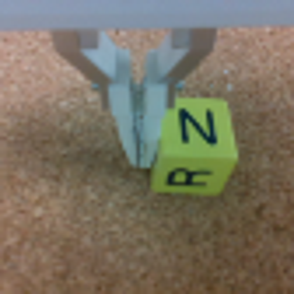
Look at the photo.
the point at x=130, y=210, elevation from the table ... 0.0 centimeters
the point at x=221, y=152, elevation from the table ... 2.5 centimeters
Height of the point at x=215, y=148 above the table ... 2.5 centimeters
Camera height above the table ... 16.4 centimeters
